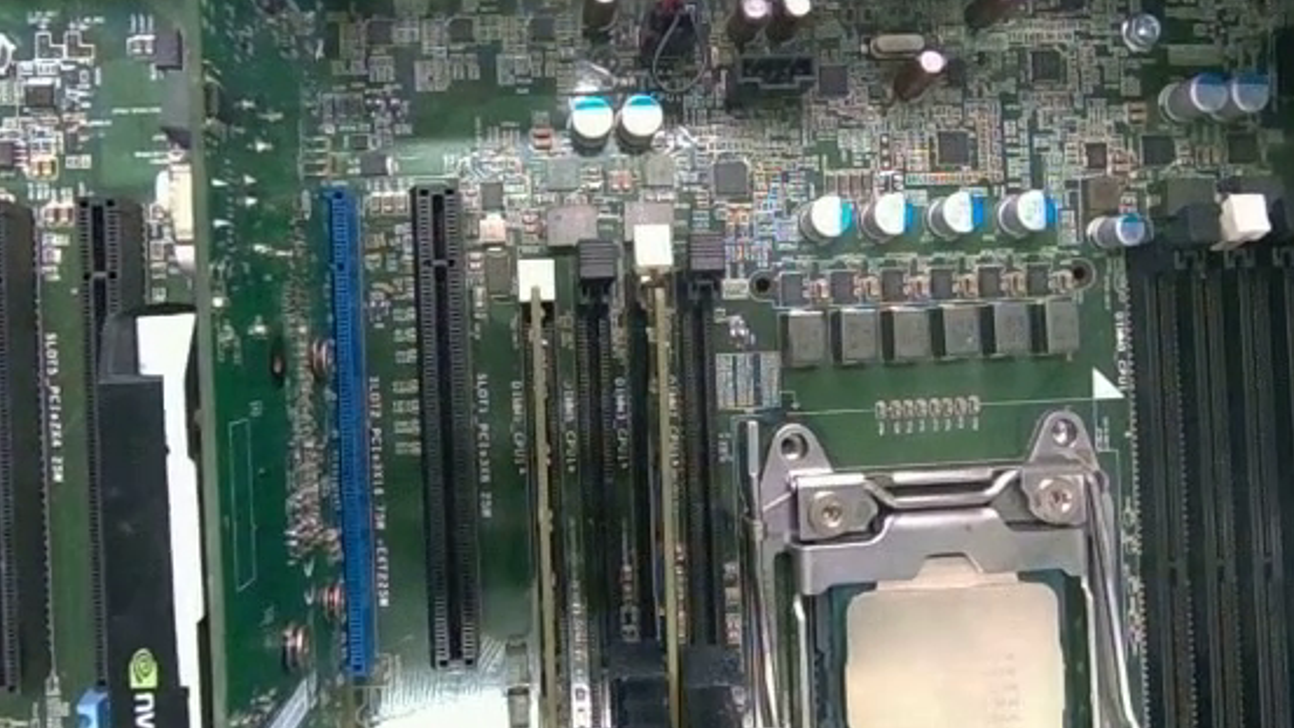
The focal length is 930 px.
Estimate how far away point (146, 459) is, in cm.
10.9
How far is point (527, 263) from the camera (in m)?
0.164
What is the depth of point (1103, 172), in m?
0.190
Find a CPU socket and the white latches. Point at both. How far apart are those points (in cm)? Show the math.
CPU socket: at (962, 642), depth ≈ 17.9 cm
White latches: at (651, 246), depth ≈ 16.5 cm
Offset in the image plane ≈ 9.7 cm
Depth offset = 17.9 - 16.5 = 1.4 cm
Straight-line distance = √(offset in the image plane² + depth offset²) = √(9.7² + 1.4²) = 9.8 cm
